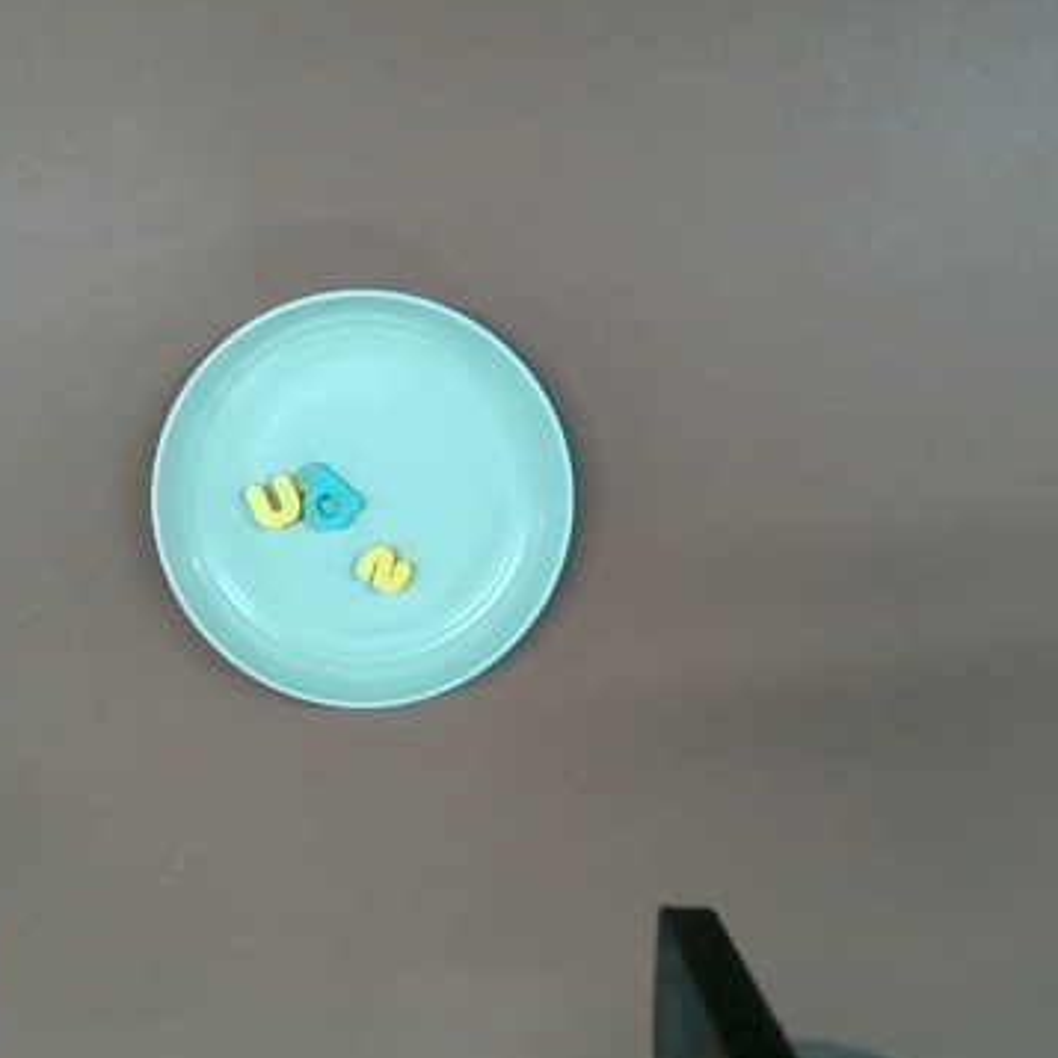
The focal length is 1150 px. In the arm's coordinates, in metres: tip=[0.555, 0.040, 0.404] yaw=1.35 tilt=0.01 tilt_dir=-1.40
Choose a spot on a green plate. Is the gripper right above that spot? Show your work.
Green plate: pixel (457, 392)
Spot straight below the gripper: (384, 538)
Error right in the image ≈ 0.037 m
Error up in the image ≈ 0.070 m
Image right, in the arm's axes = (cos(yaw), sin(yaw)) = (cos(1.35), sin(1.35)) = (0.219, 0.976)
Image up, in the arm's axes = (-sin(yaw), cos(yaw)) = (-0.976, 0.219)
Move = error right × image right + error up × image up = 0.037 × (0.219, 0.976) + 0.070 × (-0.976, 0.219) = (-0.060, 0.051) m
New position = tip + move = (0.555, 0.040) + (-0.060, 0.051) = (0.495, 0.091) m
Length of the move = √((-0.060)² + 0.051²) = 0.079 m
Lined up (within 0.02 m)? 0.079 ≥ 0.02, so no
